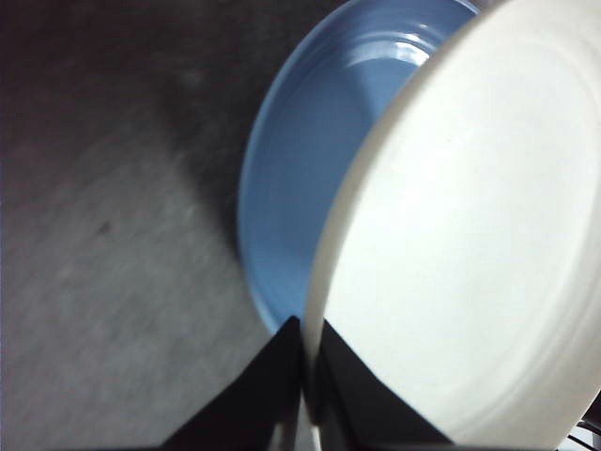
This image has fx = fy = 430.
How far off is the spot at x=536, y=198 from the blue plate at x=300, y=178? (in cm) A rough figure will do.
10
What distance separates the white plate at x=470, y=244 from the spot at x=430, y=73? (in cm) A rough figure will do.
8
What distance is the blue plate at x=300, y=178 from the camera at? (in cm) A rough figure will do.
21
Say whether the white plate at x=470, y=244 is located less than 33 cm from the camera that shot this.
yep
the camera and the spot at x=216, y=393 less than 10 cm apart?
nope
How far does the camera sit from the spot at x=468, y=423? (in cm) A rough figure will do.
20
